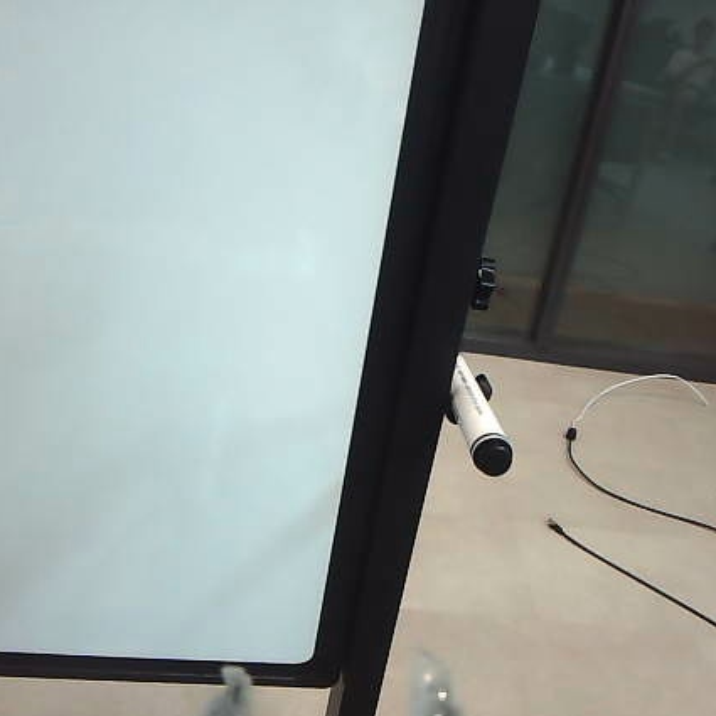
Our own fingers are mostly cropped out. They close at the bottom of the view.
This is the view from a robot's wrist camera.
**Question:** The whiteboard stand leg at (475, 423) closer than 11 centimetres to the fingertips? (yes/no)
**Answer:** No.

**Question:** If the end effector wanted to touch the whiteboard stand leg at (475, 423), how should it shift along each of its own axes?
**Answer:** 3.2 centimetres right, 7.7 centimetres down and 18.1 centimetres forward.

